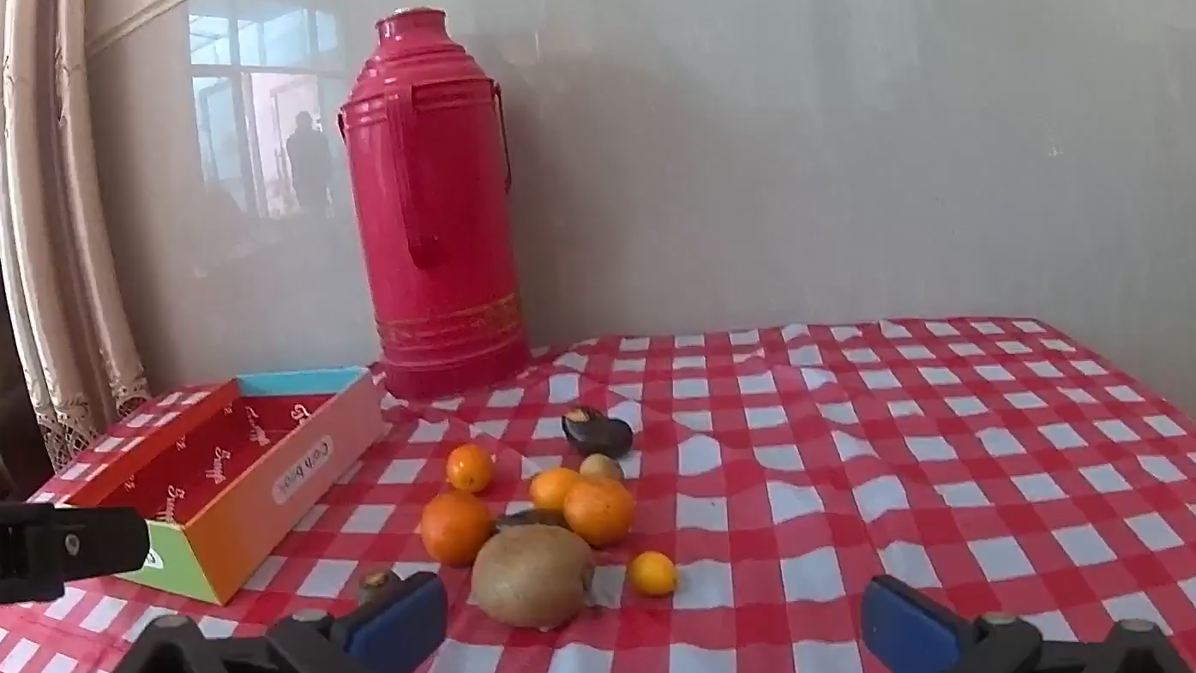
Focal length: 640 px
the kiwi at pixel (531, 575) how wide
The width of the kiwi at pixel (531, 575) is 0.056 m.

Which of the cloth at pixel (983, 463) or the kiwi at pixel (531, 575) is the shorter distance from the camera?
Out of the cloth at pixel (983, 463) and the kiwi at pixel (531, 575), closest to the camera is the kiwi.

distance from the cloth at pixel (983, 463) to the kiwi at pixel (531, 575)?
The straight-line distance between the cloth at pixel (983, 463) and the kiwi at pixel (531, 575) is 0.311 m.

